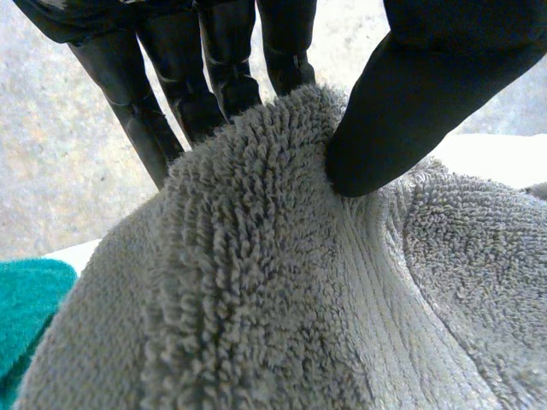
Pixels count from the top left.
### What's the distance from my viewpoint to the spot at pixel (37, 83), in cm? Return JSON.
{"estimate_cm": 49.3}

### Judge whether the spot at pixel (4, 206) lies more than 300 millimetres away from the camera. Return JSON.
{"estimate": true}

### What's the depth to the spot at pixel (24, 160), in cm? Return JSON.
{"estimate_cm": 51.0}

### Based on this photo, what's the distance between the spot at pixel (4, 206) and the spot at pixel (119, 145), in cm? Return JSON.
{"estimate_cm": 19.3}

